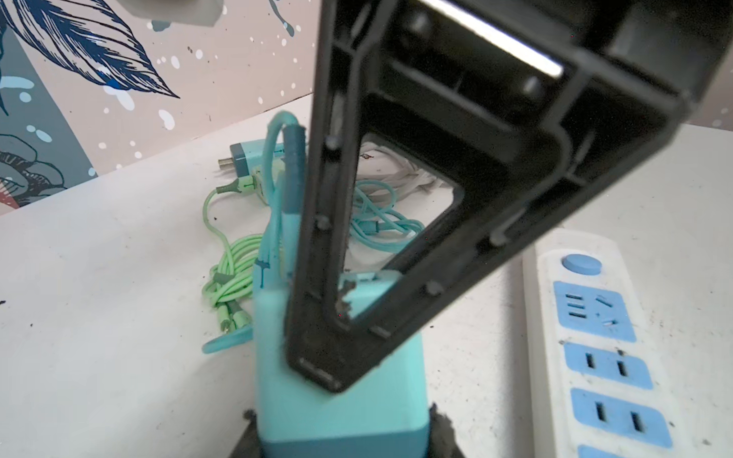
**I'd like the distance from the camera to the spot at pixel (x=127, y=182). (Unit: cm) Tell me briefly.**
The spot at pixel (x=127, y=182) lies at roughly 37.8 centimetres from the camera.

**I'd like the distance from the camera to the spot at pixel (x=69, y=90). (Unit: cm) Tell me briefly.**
The spot at pixel (x=69, y=90) lies at roughly 38.5 centimetres from the camera.

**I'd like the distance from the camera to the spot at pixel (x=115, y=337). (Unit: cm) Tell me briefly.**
The spot at pixel (x=115, y=337) lies at roughly 21.3 centimetres from the camera.

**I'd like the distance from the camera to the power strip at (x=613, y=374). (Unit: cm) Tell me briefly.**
The power strip at (x=613, y=374) lies at roughly 16.2 centimetres from the camera.

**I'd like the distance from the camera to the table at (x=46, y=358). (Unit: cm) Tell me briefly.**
The table at (x=46, y=358) lies at roughly 20.1 centimetres from the camera.

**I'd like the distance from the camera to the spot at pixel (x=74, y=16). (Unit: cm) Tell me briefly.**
The spot at pixel (x=74, y=16) lies at roughly 37.2 centimetres from the camera.

